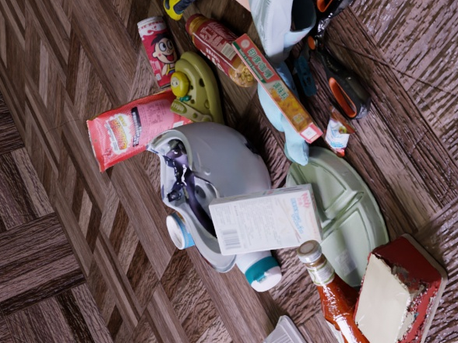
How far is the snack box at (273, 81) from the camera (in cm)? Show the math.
Endpoints: (236, 38), (316, 139)
Actual size ~ 17.2 cm
Apparent size = sqrt((316 - 236)**2 + (139 - 38)**2) = 129 px
Focal length ~ 710 px
Depth = focal length * actual size / apparent size = 710 * 17.2 / 129 = 94.7 cm
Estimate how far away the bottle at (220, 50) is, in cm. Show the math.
Endpoints: (186, 19), (255, 82)
Actual size ~ 14.9 cm
Apparent size = sqrt((255 - 186)**2 + (82 - 19)**2) = 93 px
Depth = focal length * actual size / apparent size = 710 * 14.9 / 93 = 113.8 cm
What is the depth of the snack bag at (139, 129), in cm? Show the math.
Endpoints: (98, 168), (190, 120)
Actual size ~ 19.7 cm
Apparent size = sqrt((190 - 98)**2 + (168 - 120)**2) = 104 px
Depth = focal length * actual size / apparent size = 710 * 19.7 / 104 = 134.5 cm
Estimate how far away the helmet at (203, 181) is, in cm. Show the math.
Endpoints: (147, 145), (233, 265)
Actual size ~ 24.8 cm
Apparent size = sqrt((233 - 147)**2 + (265 - 145)**2) = 148 px
Depth = focal length * actual size / apparent size = 710 * 24.8 / 148 = 119.0 cm
